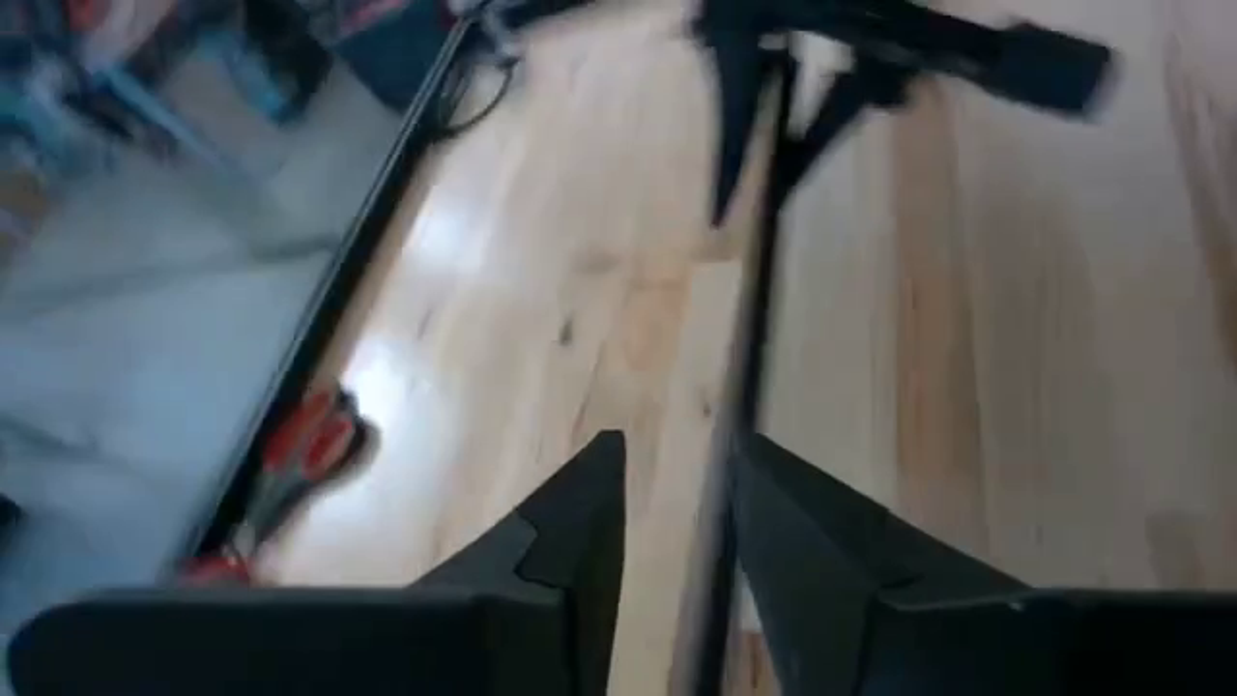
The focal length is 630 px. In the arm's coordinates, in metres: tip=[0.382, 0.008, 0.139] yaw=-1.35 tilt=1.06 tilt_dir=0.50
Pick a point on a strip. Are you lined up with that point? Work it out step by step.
Strip: at (745, 348)
Spot straight below the gripper: (845, 641)
Error right in the picture ≈ -0.020 m
Error up in the picture ≈ 0.132 m
Picture right, in the arm's axes = (cos(yaw), sin(yaw)) = (cos(-1.35), sin(-1.35)) = (0.219, -0.976)
Picture up, in the arm's axes = (-sin(yaw), cos(yaw)) = (0.976, 0.219)
Move = error right × picture right + error up × picture up = -0.020 × (0.219, -0.976) + 0.132 × (0.976, 0.219) = (0.124, 0.048) m
Target = tip + move = (0.382, 0.008) + (0.124, 0.048) = (0.506, 0.056) m
Length of the move = √(0.124² + 0.048²) = 0.133 m
Lined up (within 0.02 m)? 0.133 ≥ 0.02, so no
